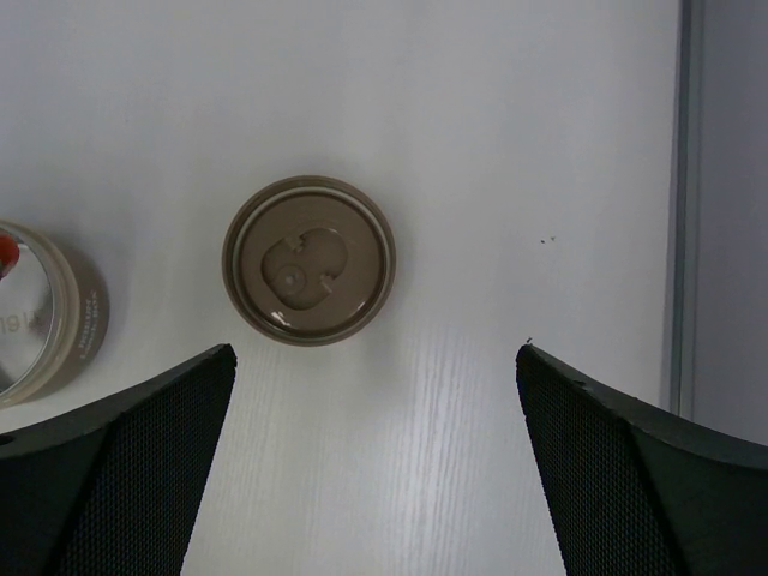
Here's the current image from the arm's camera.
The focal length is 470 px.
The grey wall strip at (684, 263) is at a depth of 34.7 cm.
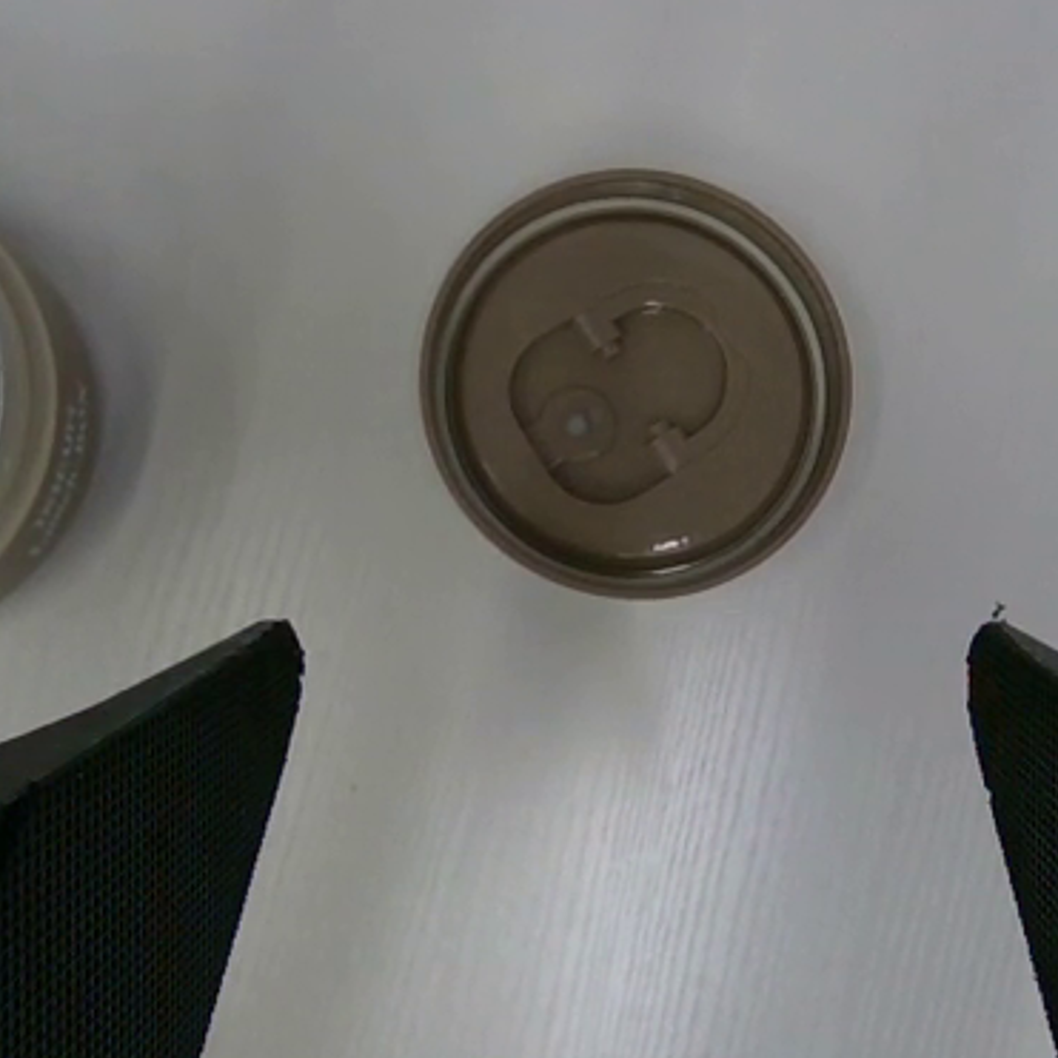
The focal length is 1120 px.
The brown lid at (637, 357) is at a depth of 30.7 cm.
